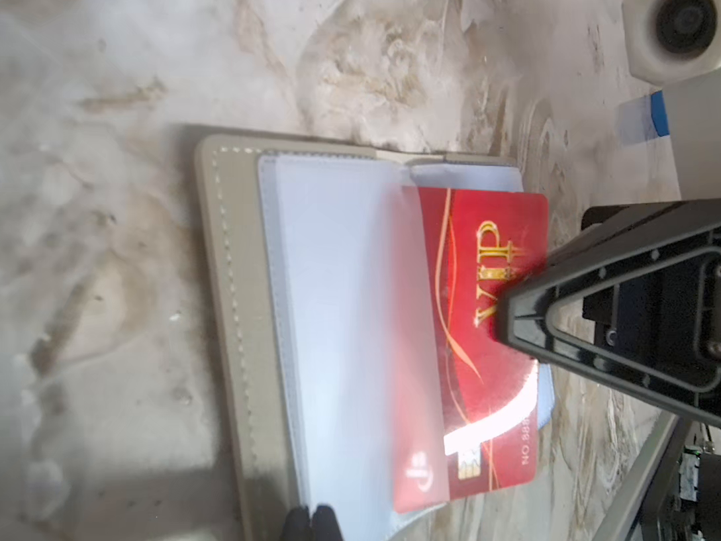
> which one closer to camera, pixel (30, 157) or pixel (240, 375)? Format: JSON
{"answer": "pixel (30, 157)"}
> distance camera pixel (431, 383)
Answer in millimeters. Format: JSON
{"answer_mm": 127}
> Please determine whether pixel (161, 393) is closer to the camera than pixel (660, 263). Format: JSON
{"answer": true}
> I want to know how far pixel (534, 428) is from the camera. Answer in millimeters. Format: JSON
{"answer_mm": 153}
